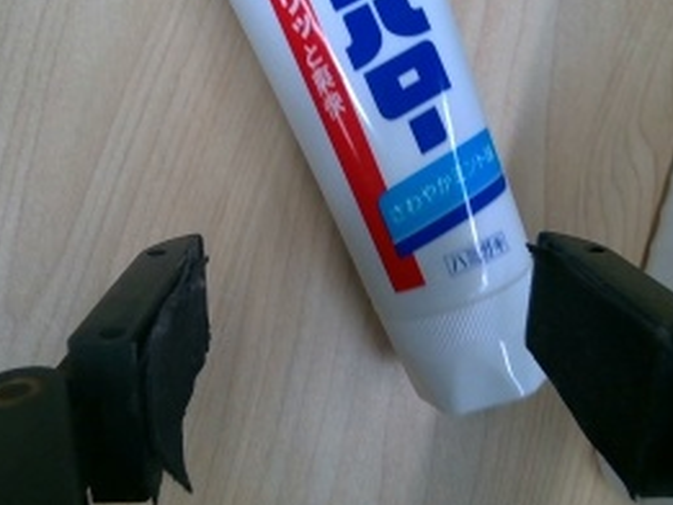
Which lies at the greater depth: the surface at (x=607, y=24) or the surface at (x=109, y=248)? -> surface at (x=607, y=24)
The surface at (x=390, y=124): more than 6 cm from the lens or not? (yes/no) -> yes
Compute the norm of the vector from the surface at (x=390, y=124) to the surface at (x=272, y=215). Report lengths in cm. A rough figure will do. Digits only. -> 4
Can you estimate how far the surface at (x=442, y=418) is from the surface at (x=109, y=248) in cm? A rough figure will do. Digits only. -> 10
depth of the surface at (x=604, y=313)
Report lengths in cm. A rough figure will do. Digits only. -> 8
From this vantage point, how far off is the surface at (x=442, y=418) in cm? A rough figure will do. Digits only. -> 17
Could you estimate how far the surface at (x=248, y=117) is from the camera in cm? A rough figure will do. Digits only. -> 14
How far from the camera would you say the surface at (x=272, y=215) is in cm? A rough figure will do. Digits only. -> 15
